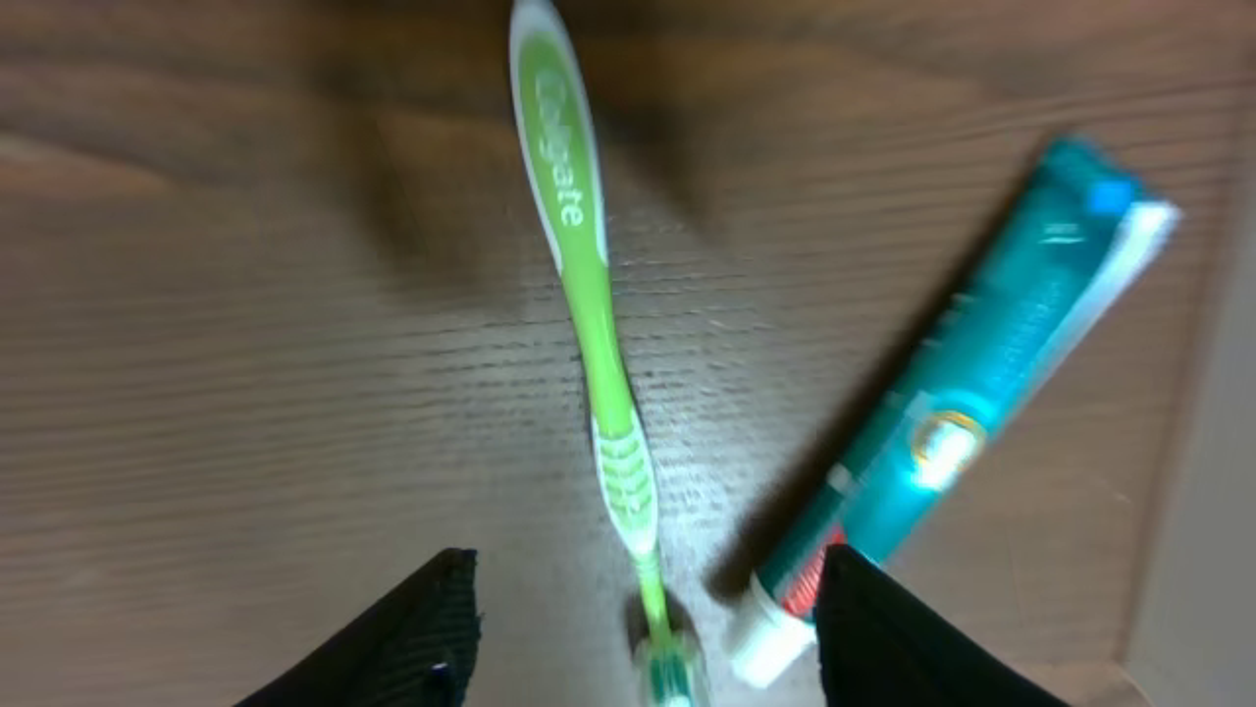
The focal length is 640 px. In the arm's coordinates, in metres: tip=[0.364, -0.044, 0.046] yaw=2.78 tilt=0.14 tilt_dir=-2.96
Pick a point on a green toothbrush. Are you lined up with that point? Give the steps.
Green toothbrush: at (552, 105)
Where the gripper would land: (602, 432)
Offset right in the image ≈ -0.008 m
Offset up in the image ≈ 0.066 m
Image right, in the arm's axes = (cos(yaw), sin(yaw)) = (cos(2.78), sin(2.78)) = (-0.935, 0.354)
Image up, in the arm's axes = (-sin(yaw), cos(yaw)) = (-0.354, -0.935)
Move = offset right × image right + offset up × image up = -0.008 × (-0.935, 0.354) + 0.066 × (-0.354, -0.935) = (-0.016, -0.065) m
Target = tip + move = (0.364, -0.044) + (-0.016, -0.065) = (0.348, -0.109) m
Length of the move = √((-0.016)² + (-0.065)²) = 0.067 m
Lined up (within 0.02 m)? 0.067 ≥ 0.02, so no
